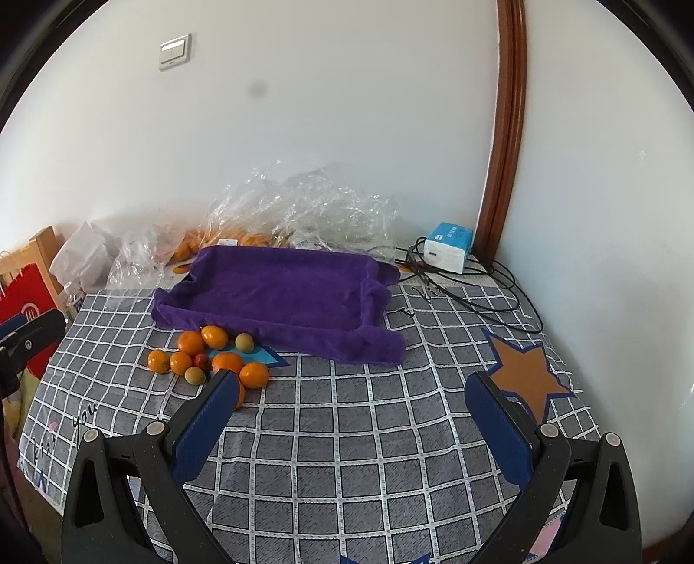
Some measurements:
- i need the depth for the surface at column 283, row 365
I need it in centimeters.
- 32.9 centimetres
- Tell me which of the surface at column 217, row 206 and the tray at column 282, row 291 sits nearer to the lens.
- the tray at column 282, row 291
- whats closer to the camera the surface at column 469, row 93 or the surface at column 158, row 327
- the surface at column 158, row 327
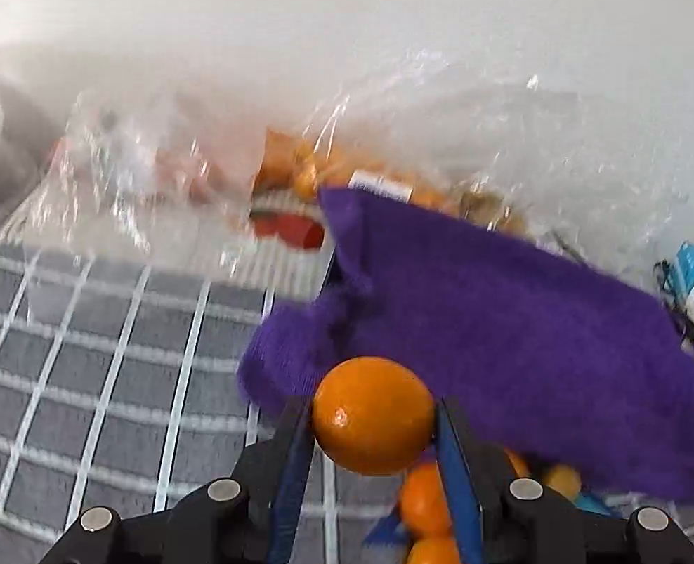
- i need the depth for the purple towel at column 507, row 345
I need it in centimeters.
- 30.5 centimetres
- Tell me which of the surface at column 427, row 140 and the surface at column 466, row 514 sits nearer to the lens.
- the surface at column 466, row 514
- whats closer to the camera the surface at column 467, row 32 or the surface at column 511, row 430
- the surface at column 511, row 430
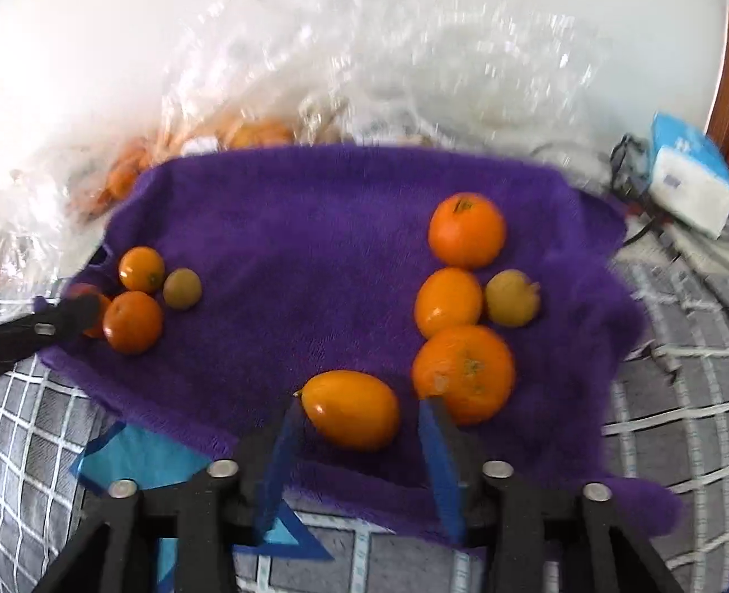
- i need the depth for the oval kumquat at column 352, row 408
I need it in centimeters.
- 12.2 centimetres
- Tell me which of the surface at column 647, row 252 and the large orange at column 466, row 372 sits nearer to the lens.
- the large orange at column 466, row 372
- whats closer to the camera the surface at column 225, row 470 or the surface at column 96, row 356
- the surface at column 225, row 470
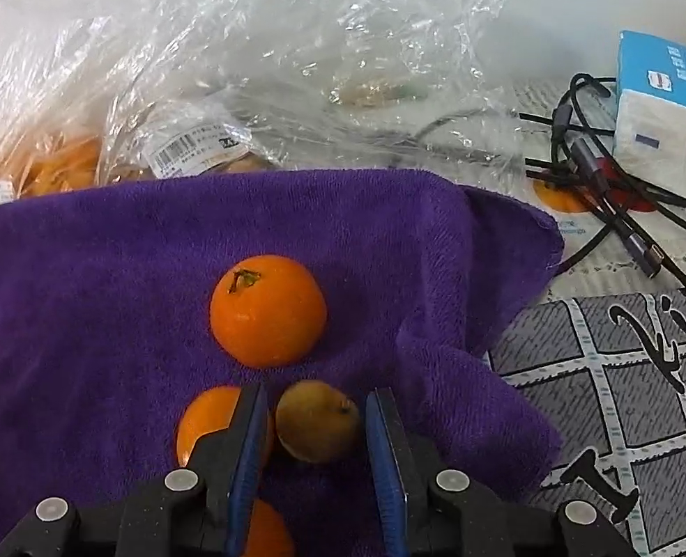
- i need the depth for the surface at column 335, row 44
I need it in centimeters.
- 22.9 centimetres
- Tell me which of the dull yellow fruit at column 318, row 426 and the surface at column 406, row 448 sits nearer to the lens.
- the surface at column 406, row 448
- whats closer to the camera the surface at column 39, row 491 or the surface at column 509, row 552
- the surface at column 509, row 552
